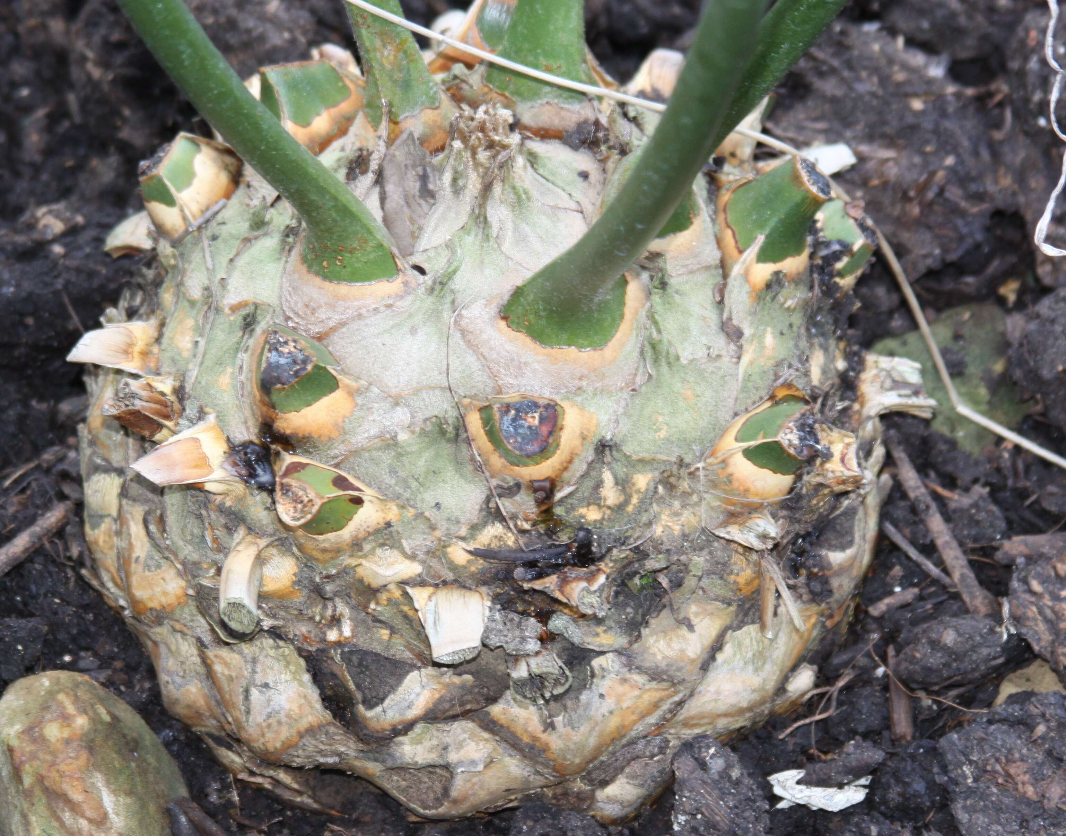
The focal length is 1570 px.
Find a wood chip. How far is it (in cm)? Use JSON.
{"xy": [942, 535], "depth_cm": 40.0}
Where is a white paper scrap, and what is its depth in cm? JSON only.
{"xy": [815, 793], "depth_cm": 36.2}
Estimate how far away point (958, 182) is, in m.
0.439
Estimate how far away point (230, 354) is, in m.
0.341
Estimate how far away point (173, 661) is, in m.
0.360
